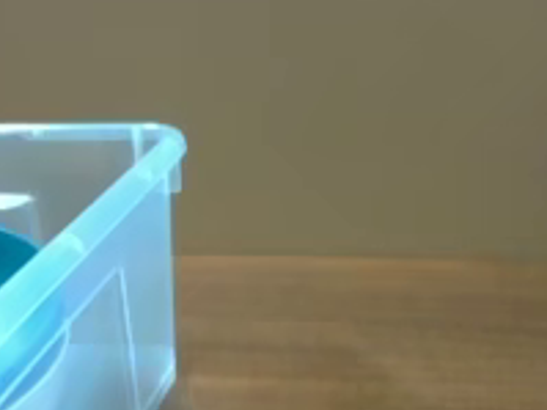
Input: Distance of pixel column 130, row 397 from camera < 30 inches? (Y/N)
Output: Y
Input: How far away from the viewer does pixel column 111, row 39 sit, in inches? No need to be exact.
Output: 24
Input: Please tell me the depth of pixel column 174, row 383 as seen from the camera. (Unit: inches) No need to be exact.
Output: 19
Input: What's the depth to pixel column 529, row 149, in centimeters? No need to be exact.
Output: 58
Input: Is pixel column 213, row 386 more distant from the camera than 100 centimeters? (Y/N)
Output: N
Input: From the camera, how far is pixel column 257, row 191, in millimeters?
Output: 628
